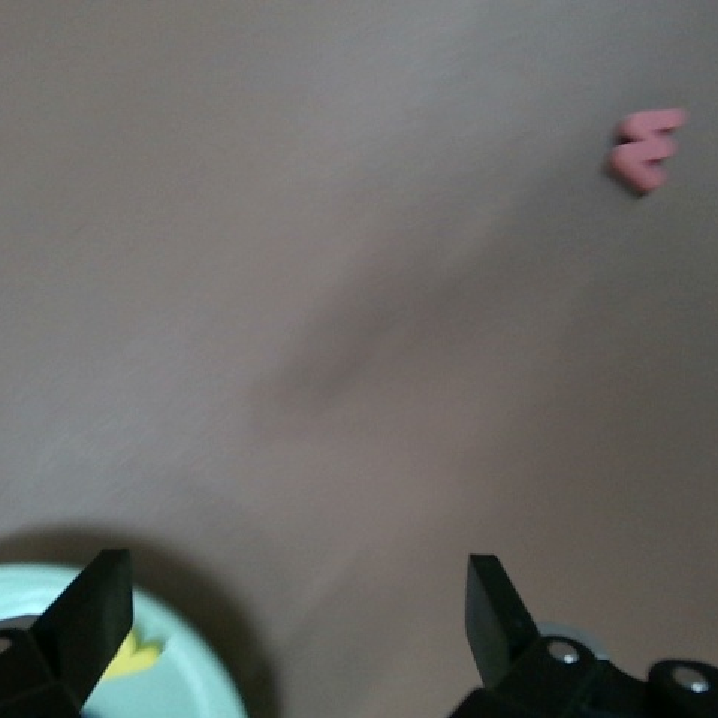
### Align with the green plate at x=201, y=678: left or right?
left

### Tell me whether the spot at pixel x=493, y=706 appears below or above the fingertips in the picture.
below

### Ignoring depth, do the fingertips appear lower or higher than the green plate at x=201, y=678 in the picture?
higher

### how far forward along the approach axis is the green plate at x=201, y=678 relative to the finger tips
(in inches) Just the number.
3.9

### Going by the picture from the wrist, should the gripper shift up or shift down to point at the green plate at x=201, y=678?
down

